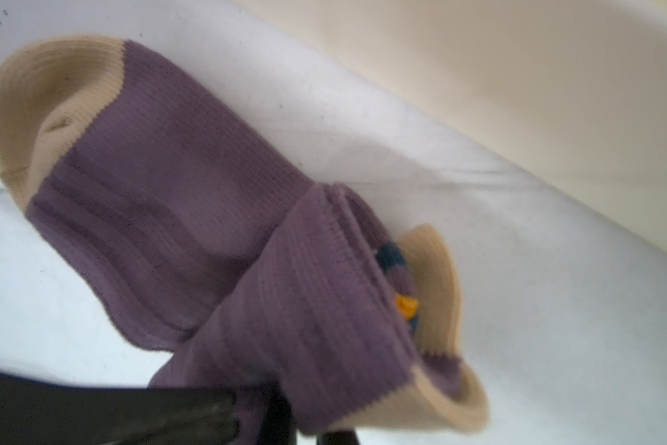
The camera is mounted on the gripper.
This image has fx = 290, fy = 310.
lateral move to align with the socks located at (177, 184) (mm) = 43 to the left
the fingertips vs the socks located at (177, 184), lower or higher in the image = lower
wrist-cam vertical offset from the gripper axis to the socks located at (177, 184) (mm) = 51 up
